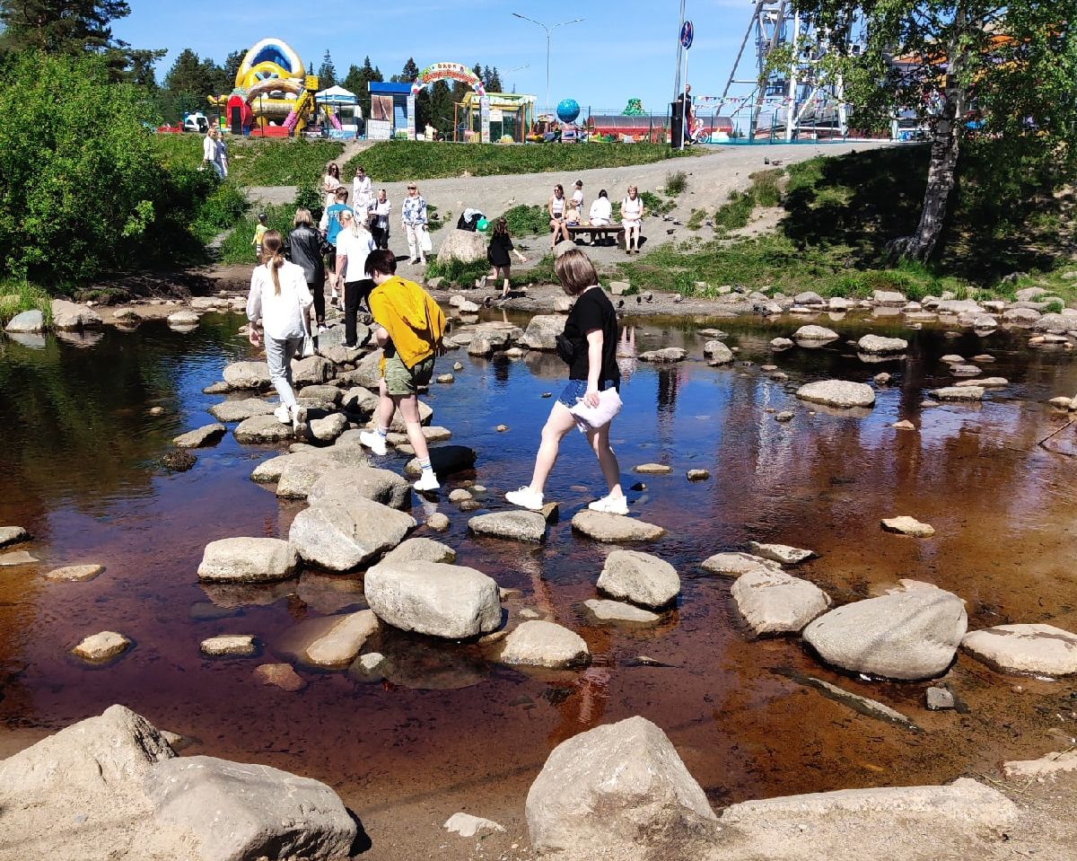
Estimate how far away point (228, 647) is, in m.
5.61
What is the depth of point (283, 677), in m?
5.32
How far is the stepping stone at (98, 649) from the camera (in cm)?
555.1
